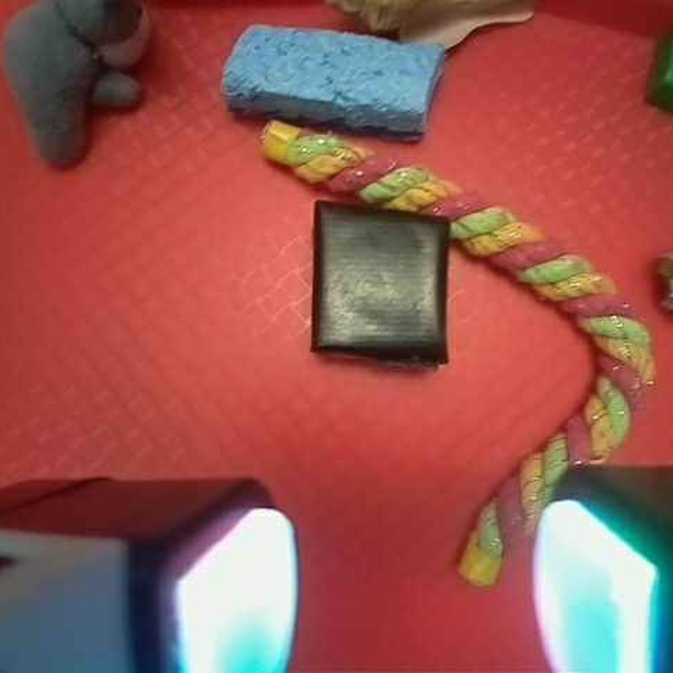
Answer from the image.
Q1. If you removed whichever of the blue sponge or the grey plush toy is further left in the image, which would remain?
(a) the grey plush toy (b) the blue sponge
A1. b

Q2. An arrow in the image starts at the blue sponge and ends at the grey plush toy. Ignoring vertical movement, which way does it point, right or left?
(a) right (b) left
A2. b

